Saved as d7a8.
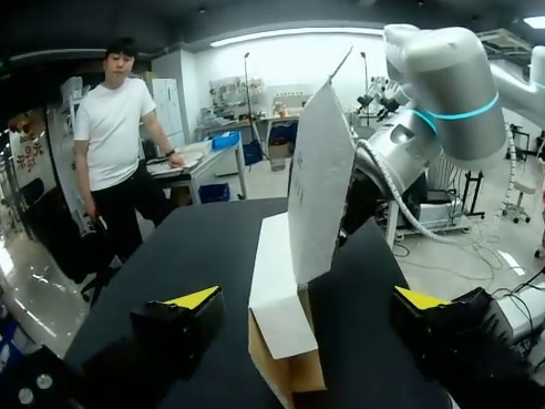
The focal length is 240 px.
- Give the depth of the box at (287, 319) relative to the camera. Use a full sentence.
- Measured from the camera, the box at (287, 319) is 14.6 cm away.
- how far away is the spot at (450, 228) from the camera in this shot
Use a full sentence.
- Seen from the camera, the spot at (450, 228) lies at a depth of 142.3 cm.
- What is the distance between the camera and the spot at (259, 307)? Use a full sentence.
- From the lens, the spot at (259, 307) is about 15.0 cm away.
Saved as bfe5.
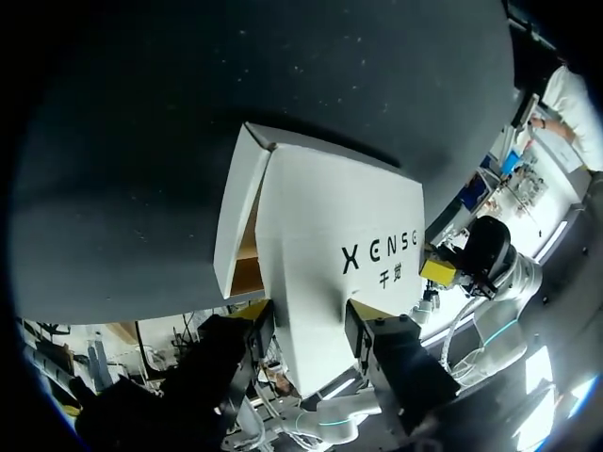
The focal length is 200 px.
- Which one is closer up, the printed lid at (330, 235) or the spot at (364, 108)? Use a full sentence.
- For the printed lid at (330, 235) versus the spot at (364, 108), closer to the camera is the printed lid at (330, 235).
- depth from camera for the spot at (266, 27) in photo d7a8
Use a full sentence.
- Seen from the camera, the spot at (266, 27) in photo d7a8 lies at a depth of 337.1 cm.
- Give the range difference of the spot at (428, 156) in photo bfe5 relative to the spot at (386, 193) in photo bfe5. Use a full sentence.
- Relative to the camera, the spot at (428, 156) in photo bfe5 is deeper than the spot at (386, 193) in photo bfe5 by 9.1 cm.
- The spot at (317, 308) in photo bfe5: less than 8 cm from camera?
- no
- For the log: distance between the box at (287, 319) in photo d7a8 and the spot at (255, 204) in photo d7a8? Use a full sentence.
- In the real scene, the box at (287, 319) in photo d7a8 and the spot at (255, 204) in photo d7a8 are separated by 64.2 cm, point to point.
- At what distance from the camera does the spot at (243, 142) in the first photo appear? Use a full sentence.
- The distance between the lens and the spot at (243, 142) in the first photo is 442.5 cm.
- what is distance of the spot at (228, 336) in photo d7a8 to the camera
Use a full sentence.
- The picture puts the spot at (228, 336) in photo d7a8 at a depth of 33.6 cm.
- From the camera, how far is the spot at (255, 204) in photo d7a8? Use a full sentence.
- The camera depth at the spot at (255, 204) in photo d7a8 is 78.0 cm.
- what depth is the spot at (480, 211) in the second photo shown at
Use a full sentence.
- In camera coordinates, the spot at (480, 211) in the second photo shown has a depth of 284.0 cm.
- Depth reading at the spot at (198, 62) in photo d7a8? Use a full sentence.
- The picture puts the spot at (198, 62) in photo d7a8 at a depth of 417.3 cm.
